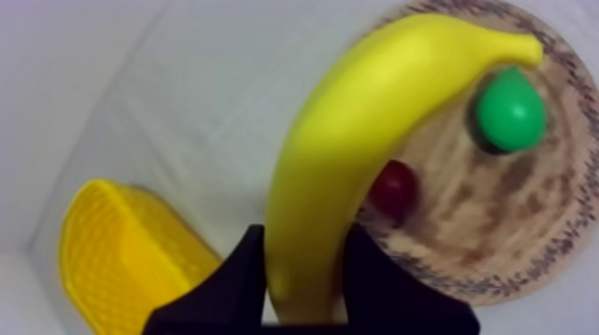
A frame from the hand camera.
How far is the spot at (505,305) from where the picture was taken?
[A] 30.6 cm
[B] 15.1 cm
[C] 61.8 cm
A
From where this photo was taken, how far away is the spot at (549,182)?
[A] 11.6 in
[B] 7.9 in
A
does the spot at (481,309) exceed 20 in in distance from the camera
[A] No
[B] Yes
A
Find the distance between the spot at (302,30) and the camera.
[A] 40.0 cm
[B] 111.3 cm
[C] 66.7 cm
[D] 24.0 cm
A
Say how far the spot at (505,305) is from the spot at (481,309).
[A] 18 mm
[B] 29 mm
B
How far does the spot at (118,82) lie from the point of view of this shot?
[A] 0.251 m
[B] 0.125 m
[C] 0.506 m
C
